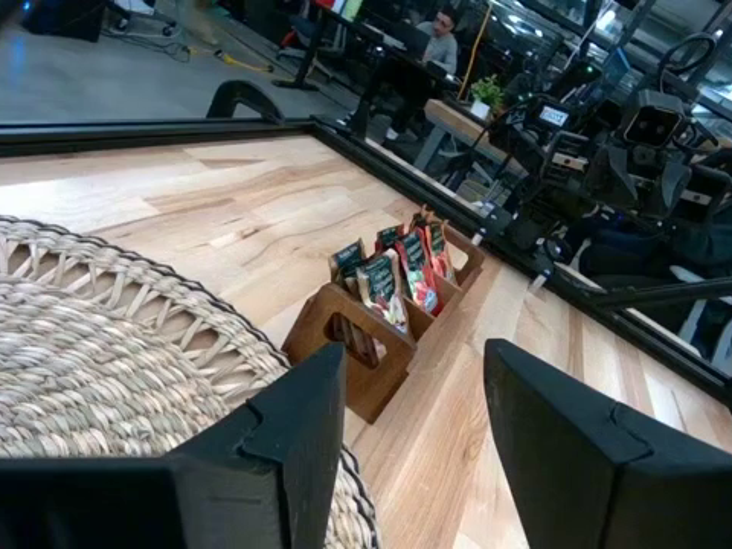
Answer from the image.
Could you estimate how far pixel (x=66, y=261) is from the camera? approximately 0.299m
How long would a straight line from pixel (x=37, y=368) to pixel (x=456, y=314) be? approximately 0.365m
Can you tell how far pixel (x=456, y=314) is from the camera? approximately 0.501m
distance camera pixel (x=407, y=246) approximately 0.394m
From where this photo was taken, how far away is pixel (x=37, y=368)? approximately 0.233m
